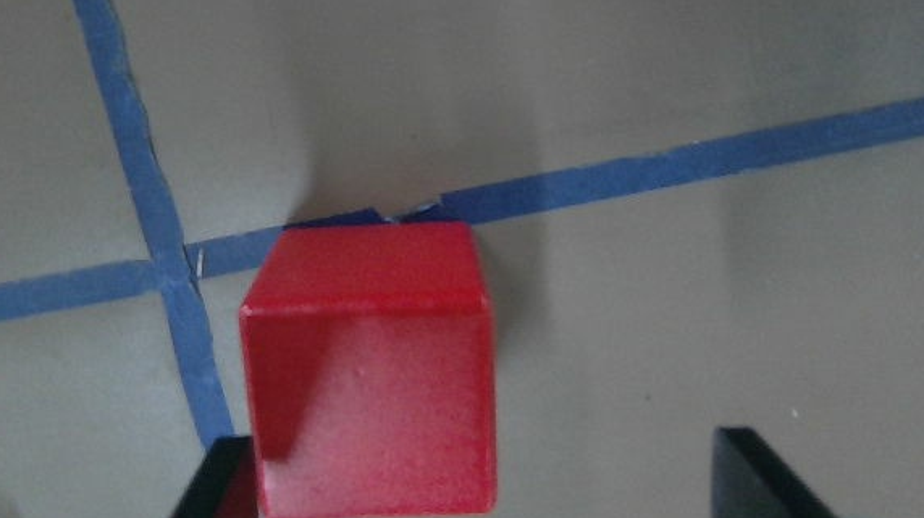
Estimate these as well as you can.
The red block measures 4.9 centimetres across.
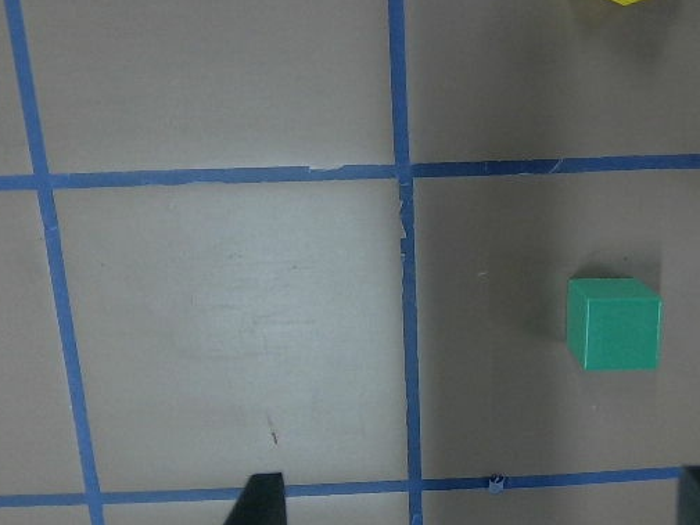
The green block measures 6.5 centimetres across.
